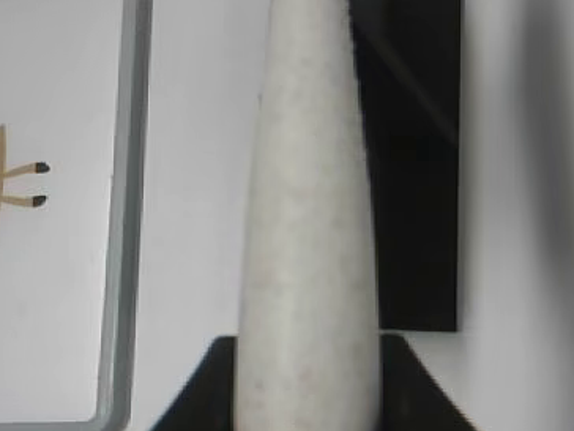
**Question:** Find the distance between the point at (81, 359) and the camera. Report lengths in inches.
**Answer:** The range from the camera to the point at (81, 359) is 13 inches.

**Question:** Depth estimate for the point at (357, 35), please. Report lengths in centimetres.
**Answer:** The camera is separated from the point at (357, 35) by 23 centimetres.

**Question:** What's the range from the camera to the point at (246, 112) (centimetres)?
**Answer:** From the viewpoint of this photo, the point at (246, 112) is 34 centimetres away.

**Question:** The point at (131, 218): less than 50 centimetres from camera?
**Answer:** Yep.

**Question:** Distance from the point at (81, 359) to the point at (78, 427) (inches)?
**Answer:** Straight-line distance, the point at (78, 427) to the point at (81, 359): 1 inch.

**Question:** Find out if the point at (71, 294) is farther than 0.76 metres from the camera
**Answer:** Nope.

